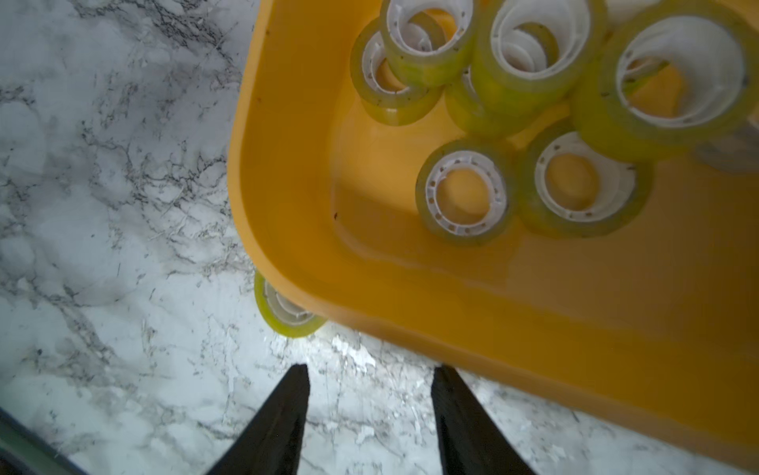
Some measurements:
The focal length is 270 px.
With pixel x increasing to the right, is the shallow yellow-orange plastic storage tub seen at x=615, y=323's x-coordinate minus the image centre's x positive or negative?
Positive.
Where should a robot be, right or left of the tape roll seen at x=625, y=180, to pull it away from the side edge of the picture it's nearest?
Left.
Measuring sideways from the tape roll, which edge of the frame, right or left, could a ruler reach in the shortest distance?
Right.
